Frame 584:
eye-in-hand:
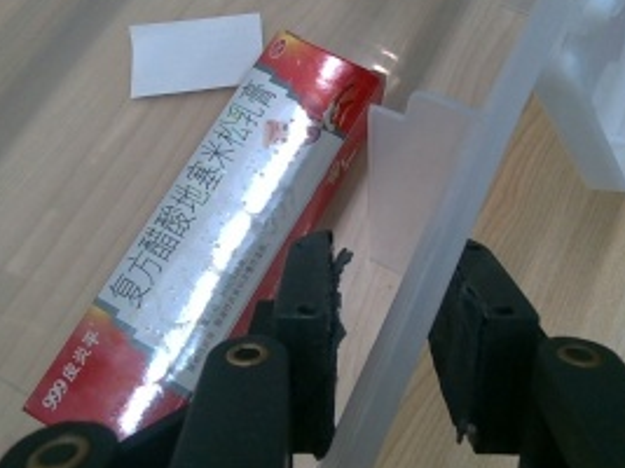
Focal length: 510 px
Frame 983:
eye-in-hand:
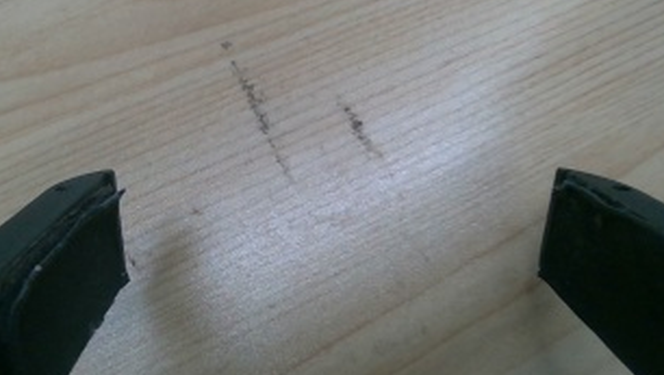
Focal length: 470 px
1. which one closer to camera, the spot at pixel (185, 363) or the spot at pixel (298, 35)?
the spot at pixel (185, 363)
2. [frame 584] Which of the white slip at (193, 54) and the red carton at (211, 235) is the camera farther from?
the white slip
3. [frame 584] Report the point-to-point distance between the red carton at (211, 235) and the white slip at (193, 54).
9.1 cm
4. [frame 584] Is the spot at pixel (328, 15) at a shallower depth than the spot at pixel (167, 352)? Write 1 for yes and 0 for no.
0
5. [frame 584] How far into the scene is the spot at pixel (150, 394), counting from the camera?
13.8 cm
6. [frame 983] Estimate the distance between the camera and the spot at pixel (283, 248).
11.0 cm
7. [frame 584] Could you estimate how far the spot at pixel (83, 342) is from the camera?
14.4 cm
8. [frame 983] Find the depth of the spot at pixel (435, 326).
10.8 cm
